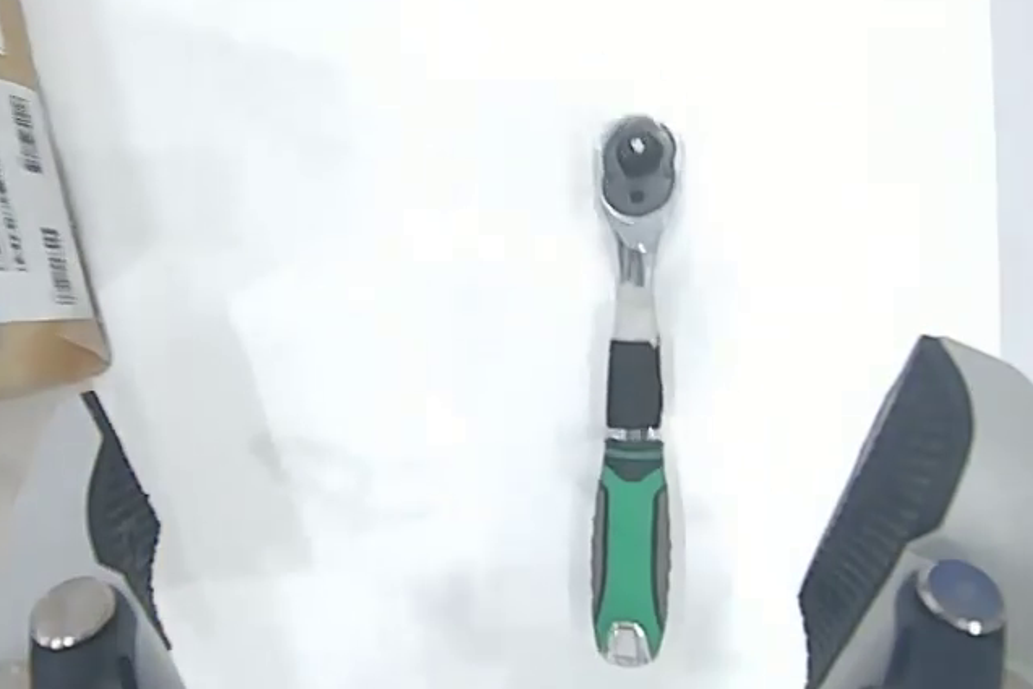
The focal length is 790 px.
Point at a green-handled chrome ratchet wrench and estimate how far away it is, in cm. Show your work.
Location: (639, 154)
Edges: (629, 665), (639, 116)
Size in pixels = √((639 − 629)² + (665 − 116)²) = 549 px
Real size ≈ 19.8 cm
Distance = focal length × real size / size in pixels = 790 × 19.8 / 549 = 28.5 cm
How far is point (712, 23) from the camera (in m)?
0.290
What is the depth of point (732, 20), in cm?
28.9
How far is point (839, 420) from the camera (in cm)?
29.2
